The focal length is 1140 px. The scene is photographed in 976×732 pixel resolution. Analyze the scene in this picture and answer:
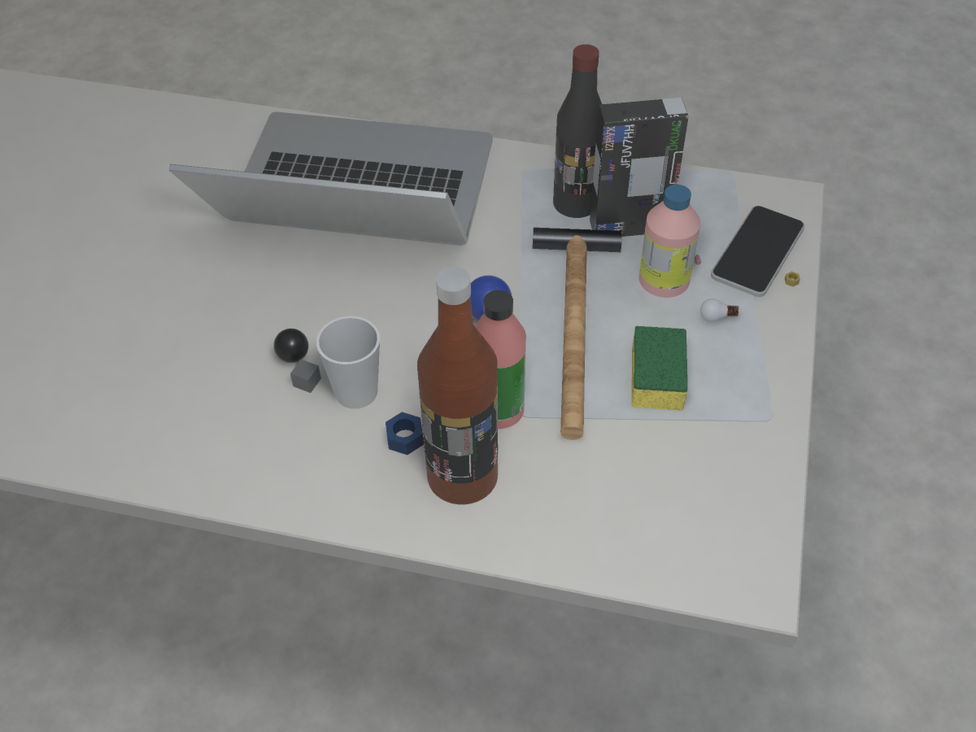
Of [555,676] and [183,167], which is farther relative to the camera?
[555,676]

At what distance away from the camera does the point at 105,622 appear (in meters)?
1.800

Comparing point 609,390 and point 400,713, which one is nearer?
point 609,390

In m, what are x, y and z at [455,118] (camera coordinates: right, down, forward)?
(-0.073, -0.565, 2.594)

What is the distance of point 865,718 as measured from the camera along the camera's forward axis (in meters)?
1.689

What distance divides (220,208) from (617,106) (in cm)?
50.6

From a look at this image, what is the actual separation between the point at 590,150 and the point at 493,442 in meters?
0.433

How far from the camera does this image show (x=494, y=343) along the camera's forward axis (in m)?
1.151

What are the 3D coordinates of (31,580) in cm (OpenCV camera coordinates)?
(-74.3, 34.9, 184.9)

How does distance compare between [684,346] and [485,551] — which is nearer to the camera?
[485,551]

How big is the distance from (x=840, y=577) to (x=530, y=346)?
2.677 feet

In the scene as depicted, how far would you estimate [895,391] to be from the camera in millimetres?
2079

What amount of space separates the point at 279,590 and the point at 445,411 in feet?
2.886

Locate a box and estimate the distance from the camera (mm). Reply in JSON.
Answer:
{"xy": [635, 161], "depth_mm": 1347}

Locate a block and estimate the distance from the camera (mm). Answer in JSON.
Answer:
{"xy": [305, 376], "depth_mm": 1274}

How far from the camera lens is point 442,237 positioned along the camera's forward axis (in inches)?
55.69

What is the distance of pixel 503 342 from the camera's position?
1.150m

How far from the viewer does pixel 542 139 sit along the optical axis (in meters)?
2.543

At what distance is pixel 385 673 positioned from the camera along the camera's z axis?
1.742 metres
